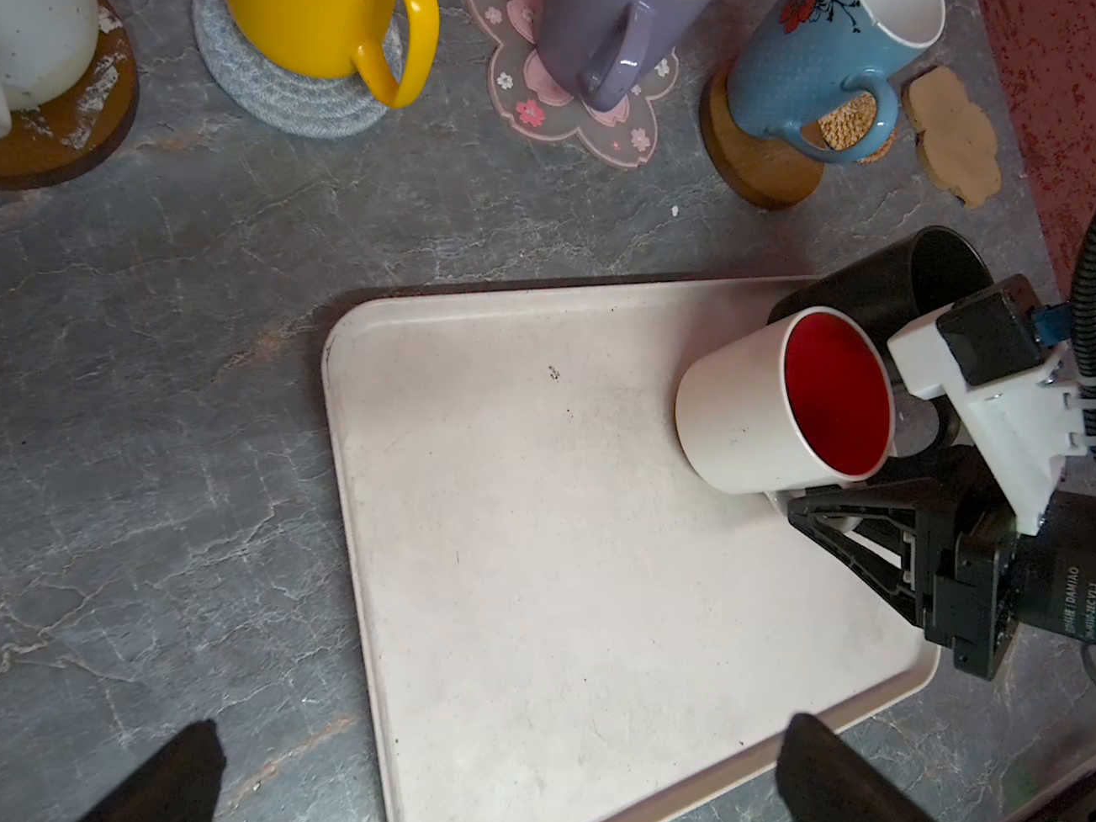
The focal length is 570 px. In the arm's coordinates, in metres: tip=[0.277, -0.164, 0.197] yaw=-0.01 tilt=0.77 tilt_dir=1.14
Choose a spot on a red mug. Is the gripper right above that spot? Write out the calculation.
Red mug: at (738, 414)
Where the gripper would land: (354, 629)
Gap right in the picture ≈ 0.191 m
Gap up in the picture ≈ 0.100 m
Picture right, in the arm's axes = (cos(yaw), sin(yaw)) = (cos(-0.01), sin(-0.01)) = (1.000, -0.010)
Picture up, in the arm's axes = (-sin(yaw), cos(yaw)) = (0.010, 1.000)
Move = gap right × picture right + gap up × picture up = 0.191 × (1.000, -0.010) + 0.100 × (0.010, 1.000) = (0.192, 0.098) m
Goal = tip + move = (0.277, -0.164) + (0.192, 0.098) = (0.469, -0.066) m
Distance to move = √(0.192² + 0.098²) = 0.216 m
Lined up (within 0.02 m)? 0.216 ≥ 0.02, so no
